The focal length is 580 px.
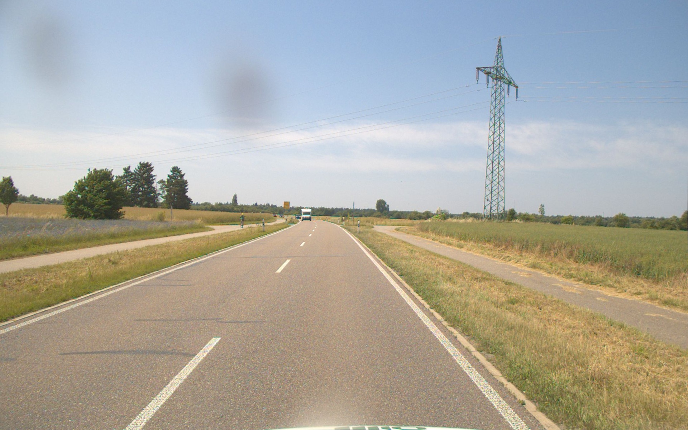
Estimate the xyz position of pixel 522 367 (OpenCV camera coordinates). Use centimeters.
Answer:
(170, 146, 569)

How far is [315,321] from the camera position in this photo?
27.0 feet

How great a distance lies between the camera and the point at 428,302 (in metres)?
10.2

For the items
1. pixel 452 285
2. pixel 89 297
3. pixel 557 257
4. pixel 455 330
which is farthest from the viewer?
pixel 557 257

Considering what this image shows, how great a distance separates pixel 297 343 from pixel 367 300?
3439 mm

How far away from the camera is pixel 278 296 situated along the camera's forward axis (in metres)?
10.5

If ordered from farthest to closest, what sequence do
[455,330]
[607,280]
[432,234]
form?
[432,234], [607,280], [455,330]

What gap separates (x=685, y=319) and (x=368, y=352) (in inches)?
285

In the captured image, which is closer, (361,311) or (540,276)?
(361,311)

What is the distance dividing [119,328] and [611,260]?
16188 mm

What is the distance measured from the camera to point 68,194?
71.8m

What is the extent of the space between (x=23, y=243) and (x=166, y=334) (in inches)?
721

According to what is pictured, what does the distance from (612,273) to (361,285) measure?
8.60 m

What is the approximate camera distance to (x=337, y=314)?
8727mm

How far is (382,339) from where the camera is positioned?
704cm

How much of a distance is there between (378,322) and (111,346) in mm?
3513

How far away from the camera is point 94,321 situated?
8155 mm

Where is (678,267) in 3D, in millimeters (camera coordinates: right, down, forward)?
(8783, 1426, 15475)

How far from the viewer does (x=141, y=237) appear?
3419 centimetres

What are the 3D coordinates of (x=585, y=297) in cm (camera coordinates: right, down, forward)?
(531, 184, 1301)

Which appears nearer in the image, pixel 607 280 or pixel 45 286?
pixel 45 286

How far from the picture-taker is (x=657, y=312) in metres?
11.1

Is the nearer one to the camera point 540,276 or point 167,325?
point 167,325
